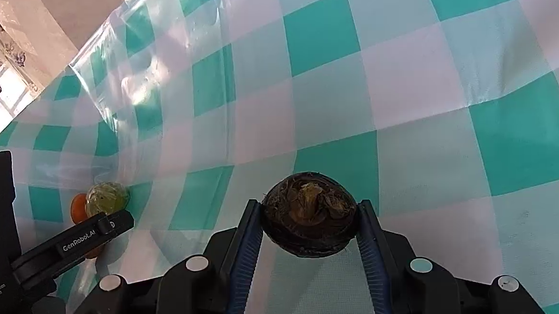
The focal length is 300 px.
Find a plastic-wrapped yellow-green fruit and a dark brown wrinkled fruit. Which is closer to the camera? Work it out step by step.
Plastic-wrapped yellow-green fruit: pixel (108, 198), depth ≈ 26.6 cm
Dark brown wrinkled fruit: pixel (308, 212), depth ≈ 11.0 cm
Depths: 11.0 < 26.6
Closer: dark brown wrinkled fruit
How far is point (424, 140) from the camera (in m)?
0.16
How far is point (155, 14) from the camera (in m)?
0.30
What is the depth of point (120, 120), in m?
0.35
